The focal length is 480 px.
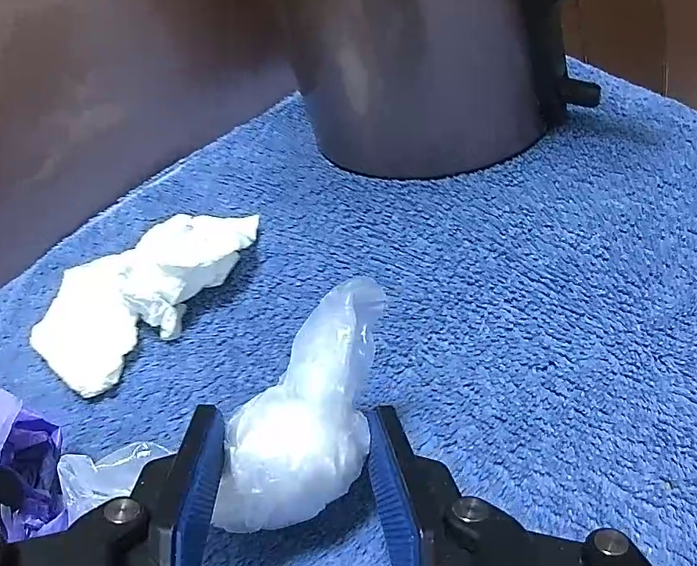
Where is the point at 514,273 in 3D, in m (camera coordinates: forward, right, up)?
(0.176, 0.063, 0.004)

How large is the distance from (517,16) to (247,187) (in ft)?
0.57

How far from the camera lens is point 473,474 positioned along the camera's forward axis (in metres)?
0.13

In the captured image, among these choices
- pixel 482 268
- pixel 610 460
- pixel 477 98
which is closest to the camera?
pixel 610 460

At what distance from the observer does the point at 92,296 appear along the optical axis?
0.22 meters

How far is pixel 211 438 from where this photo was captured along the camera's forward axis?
10.6 centimetres

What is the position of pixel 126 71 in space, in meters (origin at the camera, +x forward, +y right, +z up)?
(0.284, -0.149, 0.148)

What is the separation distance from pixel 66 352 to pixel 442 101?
21.2cm

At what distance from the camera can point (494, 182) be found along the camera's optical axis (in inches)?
8.48

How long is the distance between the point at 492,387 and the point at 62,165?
0.31 meters

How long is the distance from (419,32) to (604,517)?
19.0cm

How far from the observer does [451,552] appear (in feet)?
0.23

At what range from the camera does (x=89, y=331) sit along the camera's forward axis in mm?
205

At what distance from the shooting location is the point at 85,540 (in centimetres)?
6.2

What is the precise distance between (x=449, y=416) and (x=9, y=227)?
12.64 inches

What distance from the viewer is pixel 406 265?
0.641ft

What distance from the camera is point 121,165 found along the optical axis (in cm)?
31.7

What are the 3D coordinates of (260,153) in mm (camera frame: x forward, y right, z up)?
(296, -55, 83)

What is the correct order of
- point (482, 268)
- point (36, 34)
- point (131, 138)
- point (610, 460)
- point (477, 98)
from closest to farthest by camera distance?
point (610, 460) → point (482, 268) → point (477, 98) → point (36, 34) → point (131, 138)

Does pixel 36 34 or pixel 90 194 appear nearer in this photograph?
pixel 36 34

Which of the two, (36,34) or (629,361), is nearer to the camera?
(629,361)

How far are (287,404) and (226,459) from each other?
0.02 metres

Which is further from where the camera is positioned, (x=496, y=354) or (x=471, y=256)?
(x=471, y=256)
